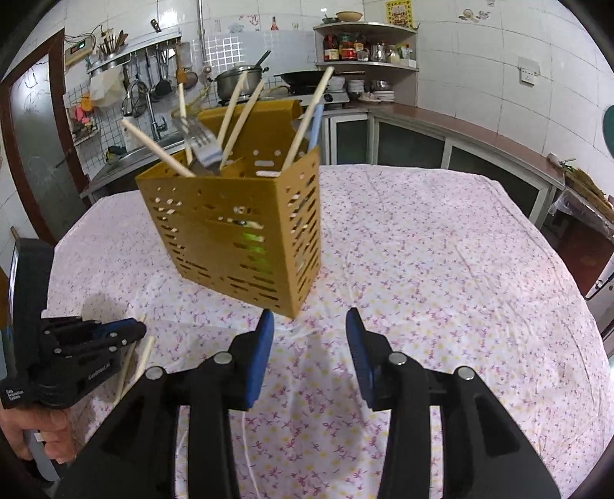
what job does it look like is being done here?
it looks like sticks and utensils are being sorted into or out of a basket on the table.

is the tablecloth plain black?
no, it's a pale cloth with a small purple floral print.

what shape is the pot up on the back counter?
it's round, with a lid on top.

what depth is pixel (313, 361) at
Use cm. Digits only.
17.4

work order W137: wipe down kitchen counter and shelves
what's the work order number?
W137

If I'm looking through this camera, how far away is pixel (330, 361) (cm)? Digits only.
17.3

